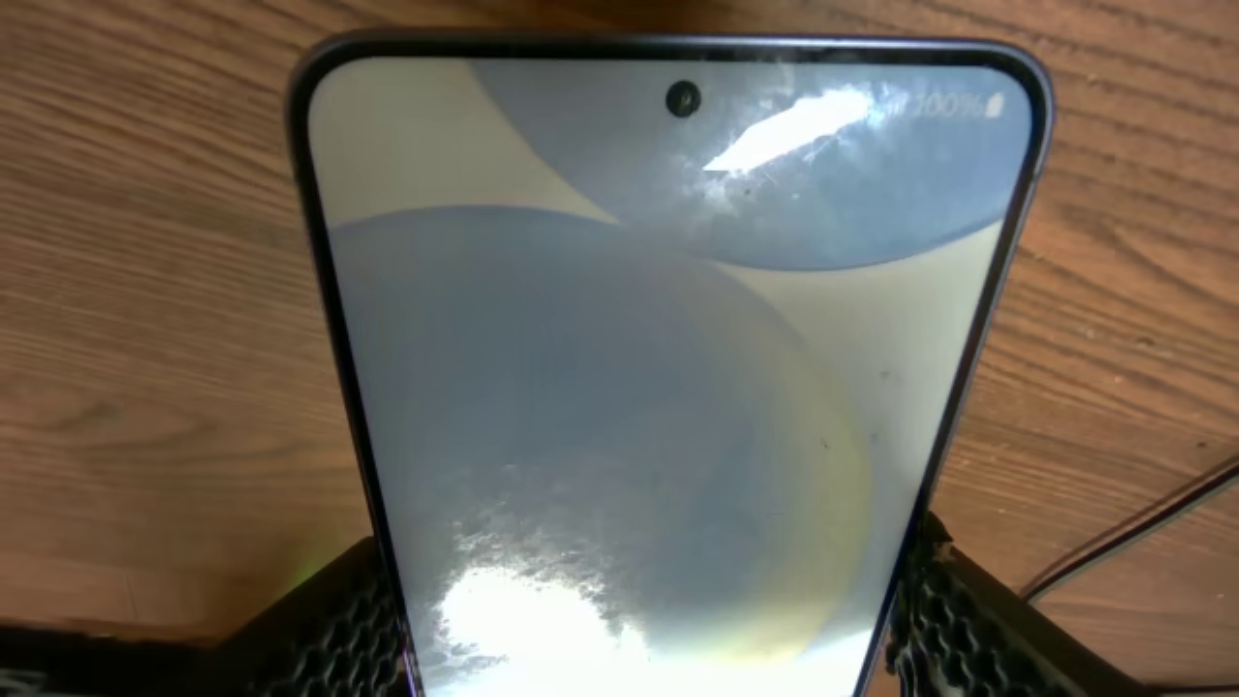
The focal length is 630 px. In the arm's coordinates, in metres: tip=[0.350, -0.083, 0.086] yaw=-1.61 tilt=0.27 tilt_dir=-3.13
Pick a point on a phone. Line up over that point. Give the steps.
Phone: at (666, 349)
Where the gripper would land: (614, 572)
Gap right in the image ≈ 0.006 m
Gap up in the image ≈ 0.040 m
Image right, in the arm's axes = (cos(yaw), sin(yaw)) = (cos(-1.61), sin(-1.61)) = (-0.039, -0.999)
Image up, in the arm's axes = (-sin(yaw), cos(yaw)) = (0.999, -0.039)
Move = gap right · image right + gap up · image up = 0.006 · (-0.039, -0.999) + 0.040 · (0.999, -0.039) = (0.040, -0.008) m
Goal = tip + move = (0.350, -0.083) + (0.040, -0.008) = (0.390, -0.091) m
Distance to move = √(0.040² + (-0.008)²) = 0.041 m
Lined up before moving (within 0.02 m)? 0.041 ≥ 0.02, so no
